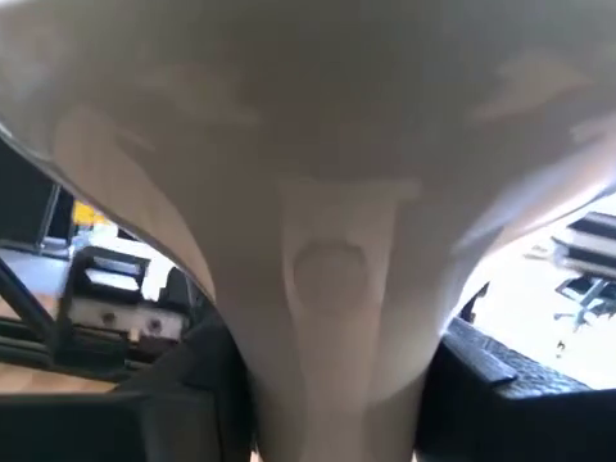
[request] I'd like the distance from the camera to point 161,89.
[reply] I'd estimate 4.9 centimeters.
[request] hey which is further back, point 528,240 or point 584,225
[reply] The farther one is point 584,225.
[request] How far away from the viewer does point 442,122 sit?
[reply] The depth is 4.9 centimeters.
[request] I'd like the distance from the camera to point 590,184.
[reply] Estimated at 5.9 centimeters.
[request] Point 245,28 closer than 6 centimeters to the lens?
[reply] Yes.
